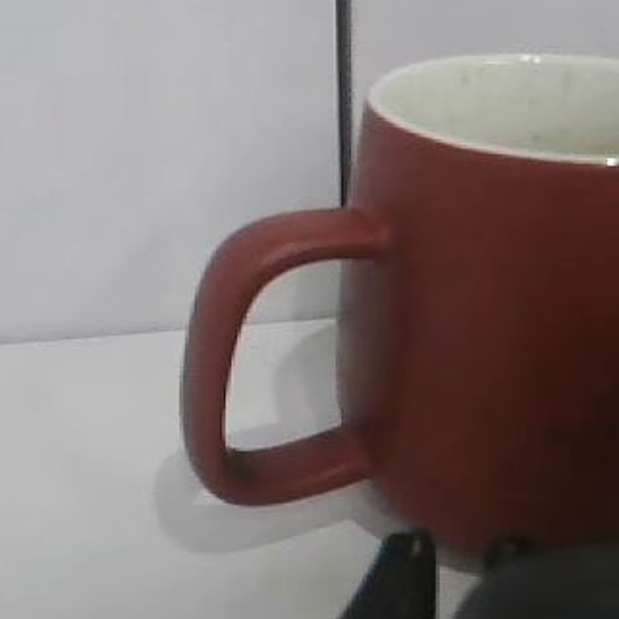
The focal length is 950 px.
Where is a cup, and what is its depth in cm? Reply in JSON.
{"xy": [554, 236], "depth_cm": 15.2}
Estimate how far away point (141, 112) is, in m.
0.246
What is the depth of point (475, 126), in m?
0.212
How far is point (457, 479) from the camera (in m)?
0.174
